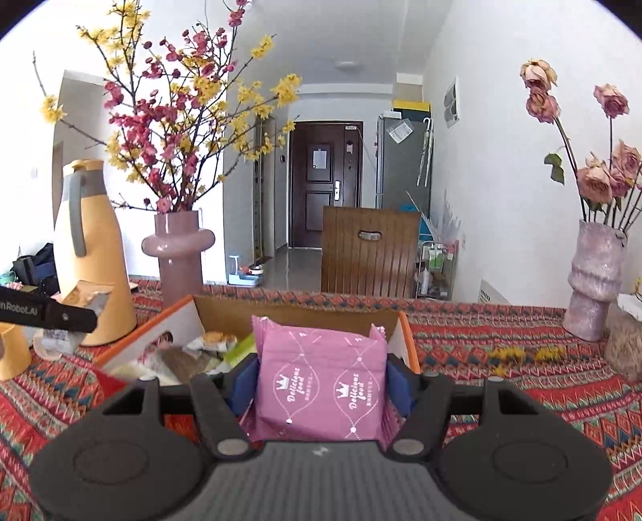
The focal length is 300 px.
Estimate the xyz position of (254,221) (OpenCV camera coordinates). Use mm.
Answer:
(-832, -845, 3558)

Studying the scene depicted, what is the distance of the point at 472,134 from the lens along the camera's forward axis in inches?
59.89

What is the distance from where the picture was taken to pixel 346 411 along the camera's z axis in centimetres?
11.0

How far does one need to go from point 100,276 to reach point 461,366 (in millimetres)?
580

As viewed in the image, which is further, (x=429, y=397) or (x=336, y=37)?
(x=336, y=37)

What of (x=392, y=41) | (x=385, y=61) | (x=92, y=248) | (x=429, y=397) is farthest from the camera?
(x=385, y=61)

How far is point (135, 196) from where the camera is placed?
273.1cm

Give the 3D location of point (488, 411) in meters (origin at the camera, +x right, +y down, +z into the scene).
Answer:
(0.044, 0.033, 0.065)

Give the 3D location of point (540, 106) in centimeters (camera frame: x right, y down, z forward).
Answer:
(39.9, -33.4, 35.4)

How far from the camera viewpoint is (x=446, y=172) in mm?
2181

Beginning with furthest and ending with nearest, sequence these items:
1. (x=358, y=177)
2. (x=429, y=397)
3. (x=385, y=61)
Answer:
(x=358, y=177)
(x=385, y=61)
(x=429, y=397)

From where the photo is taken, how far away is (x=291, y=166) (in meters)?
4.57

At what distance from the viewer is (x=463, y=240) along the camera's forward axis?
1783 mm

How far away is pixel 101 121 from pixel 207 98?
11.908 feet

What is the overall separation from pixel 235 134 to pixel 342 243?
0.76 meters

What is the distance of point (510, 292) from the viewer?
110.1 centimetres

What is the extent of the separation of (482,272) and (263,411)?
159.7 centimetres

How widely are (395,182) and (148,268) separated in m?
2.89

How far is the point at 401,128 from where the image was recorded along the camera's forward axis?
105.00 inches

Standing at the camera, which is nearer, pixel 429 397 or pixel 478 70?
pixel 429 397

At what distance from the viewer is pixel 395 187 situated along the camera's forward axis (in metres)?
2.90

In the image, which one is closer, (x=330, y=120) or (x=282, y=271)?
(x=282, y=271)

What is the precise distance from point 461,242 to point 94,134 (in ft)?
13.59
